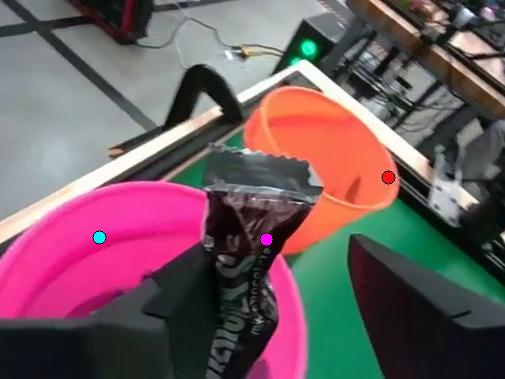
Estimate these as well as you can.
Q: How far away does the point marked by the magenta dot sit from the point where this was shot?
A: roughly 8.1 centimetres
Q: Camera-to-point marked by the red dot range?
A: roughly 32.7 centimetres
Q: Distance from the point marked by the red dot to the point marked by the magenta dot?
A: roughly 27.8 centimetres
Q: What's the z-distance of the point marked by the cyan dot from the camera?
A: roughly 20.2 centimetres
